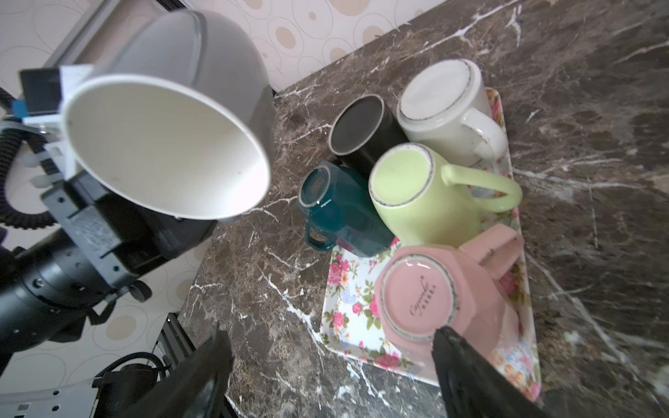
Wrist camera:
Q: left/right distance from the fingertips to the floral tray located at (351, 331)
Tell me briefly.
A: Roughly 0.8 inches to the right for the floral tray.
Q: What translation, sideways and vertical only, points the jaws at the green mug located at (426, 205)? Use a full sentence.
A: Move 2.7 inches to the right and 0.4 inches up to align with the green mug located at (426, 205).
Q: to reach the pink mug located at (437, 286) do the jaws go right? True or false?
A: True.
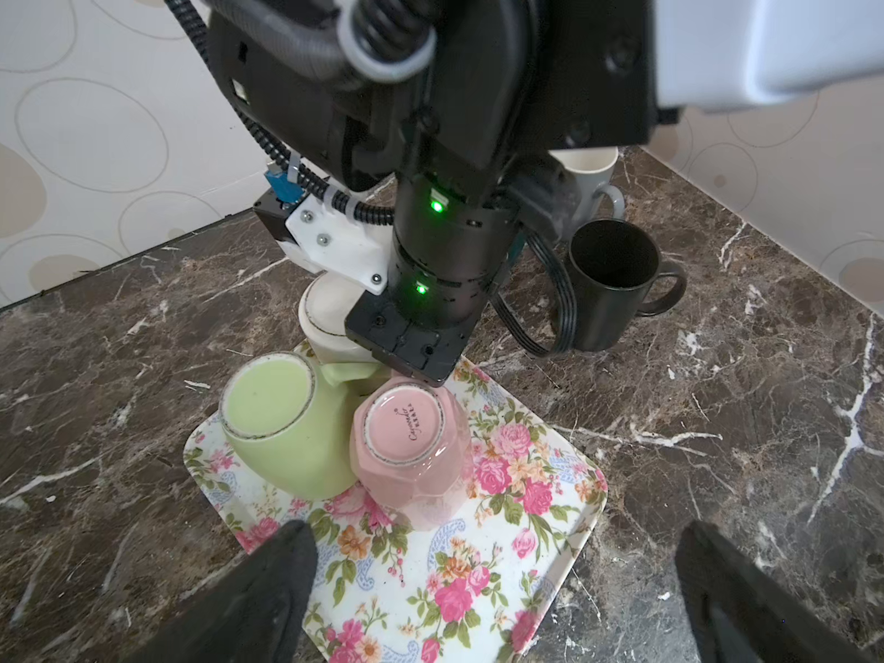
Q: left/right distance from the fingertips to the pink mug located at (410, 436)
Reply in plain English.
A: Roughly 2.0 inches to the left for the pink mug located at (410, 436).
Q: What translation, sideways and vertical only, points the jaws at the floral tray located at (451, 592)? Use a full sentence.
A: Move 1.3 inches to the left and 7.7 inches down to align with the floral tray.
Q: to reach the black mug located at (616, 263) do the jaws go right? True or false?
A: True.
